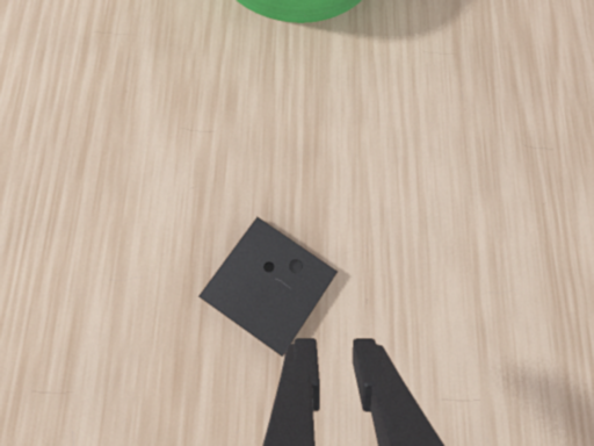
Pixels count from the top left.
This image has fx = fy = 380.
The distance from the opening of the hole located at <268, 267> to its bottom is 8 mm.
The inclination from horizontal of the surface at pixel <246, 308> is 0 degrees.
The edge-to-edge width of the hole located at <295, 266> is 8 mm.
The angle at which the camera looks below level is 77 degrees.
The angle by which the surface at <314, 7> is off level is 80 degrees.
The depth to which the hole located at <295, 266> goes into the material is 3 mm.
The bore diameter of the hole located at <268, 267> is 7 mm.
